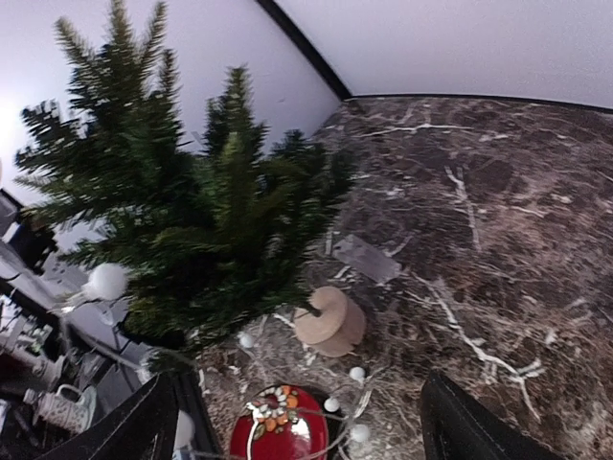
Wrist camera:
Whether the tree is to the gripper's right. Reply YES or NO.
NO

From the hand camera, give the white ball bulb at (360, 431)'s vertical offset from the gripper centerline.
It's 23.3 centimetres down.

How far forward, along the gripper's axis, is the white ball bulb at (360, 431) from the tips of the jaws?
The white ball bulb at (360, 431) is 11.6 centimetres ahead.

